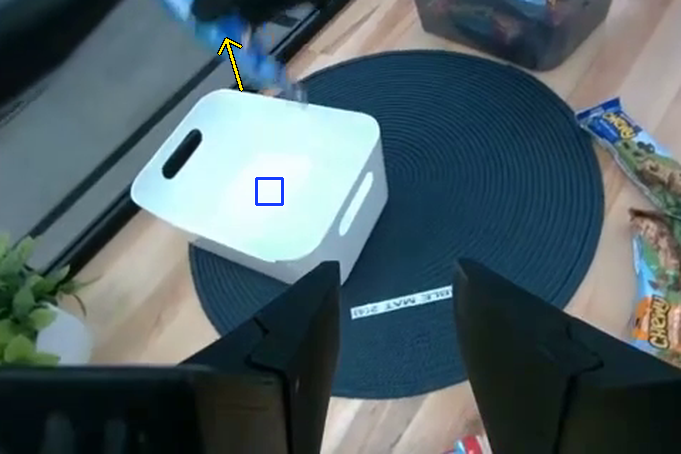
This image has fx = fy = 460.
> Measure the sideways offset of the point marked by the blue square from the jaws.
9.7 cm to the left
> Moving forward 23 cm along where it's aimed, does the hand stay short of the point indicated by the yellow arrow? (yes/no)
No
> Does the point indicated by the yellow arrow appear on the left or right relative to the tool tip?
Left
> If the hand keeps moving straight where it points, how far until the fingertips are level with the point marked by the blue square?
Around 33.1 cm
